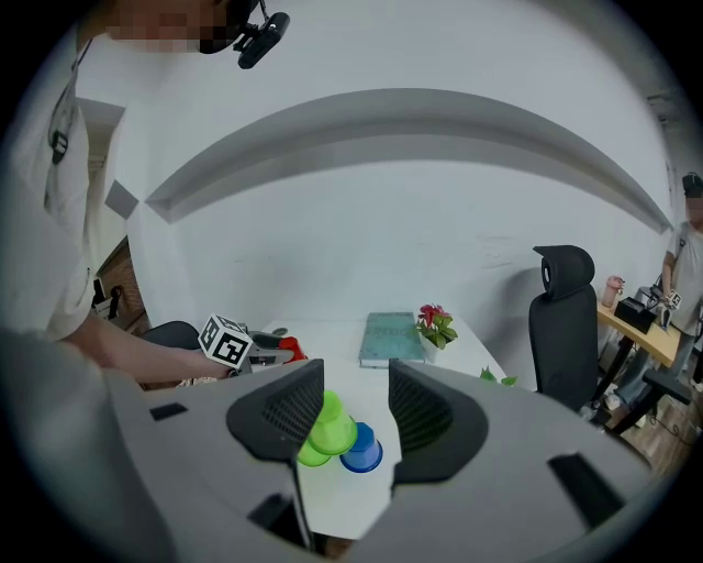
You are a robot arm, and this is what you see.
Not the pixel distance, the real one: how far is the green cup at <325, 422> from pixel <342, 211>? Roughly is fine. Roughly 55 cm in a straight line.
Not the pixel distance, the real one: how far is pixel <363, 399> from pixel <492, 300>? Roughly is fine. Roughly 61 cm in a straight line.
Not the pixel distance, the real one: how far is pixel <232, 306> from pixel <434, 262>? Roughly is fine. Roughly 95 cm in a straight line.
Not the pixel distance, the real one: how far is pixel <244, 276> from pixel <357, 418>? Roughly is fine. Roughly 70 cm in a straight line.
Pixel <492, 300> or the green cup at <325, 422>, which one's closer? I'd say the green cup at <325, 422>.
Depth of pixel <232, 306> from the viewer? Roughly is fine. Maybe 73 cm.
